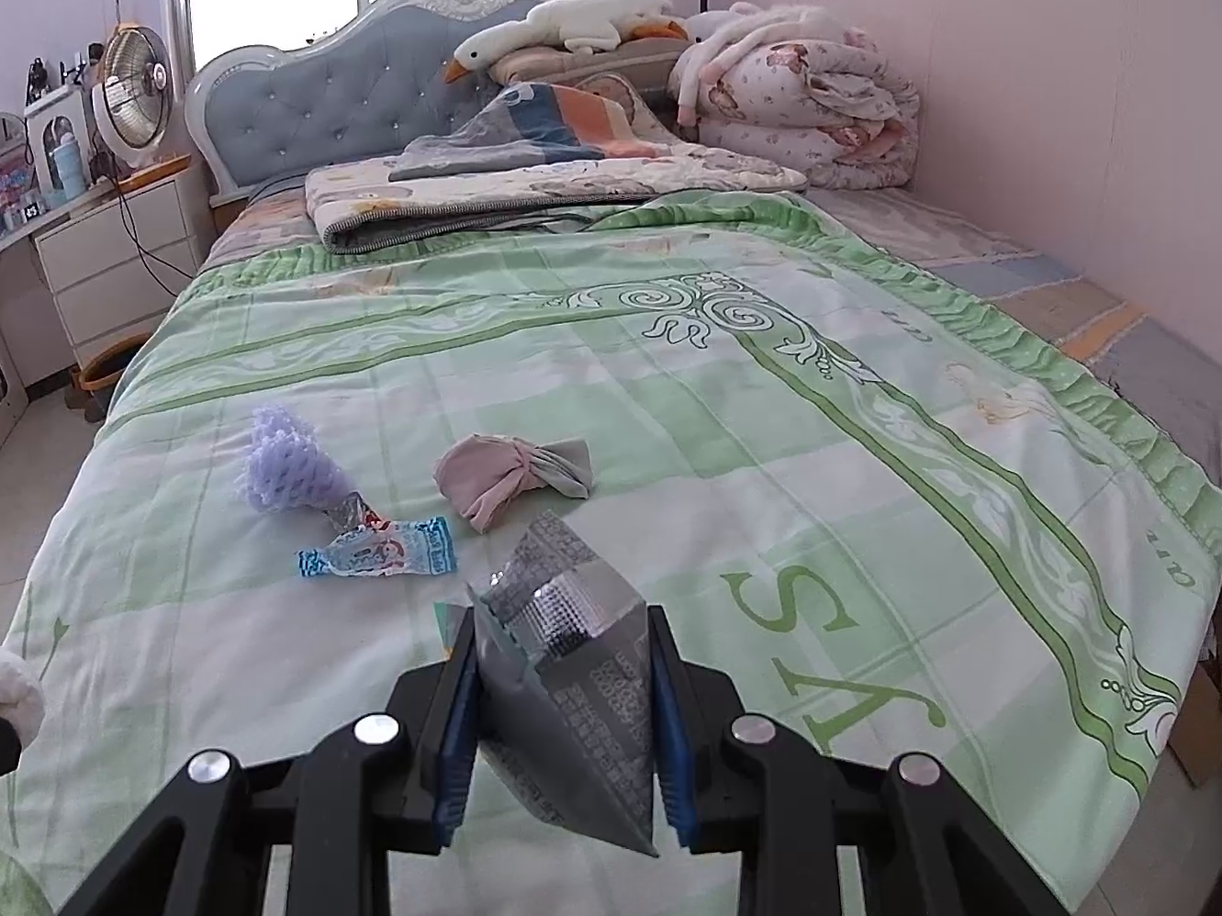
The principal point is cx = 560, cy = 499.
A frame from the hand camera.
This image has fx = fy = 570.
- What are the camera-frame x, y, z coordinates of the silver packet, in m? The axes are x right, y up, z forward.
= (-0.001, -0.025, 0.095)
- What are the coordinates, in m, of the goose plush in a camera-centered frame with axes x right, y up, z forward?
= (0.060, 1.402, 1.312)
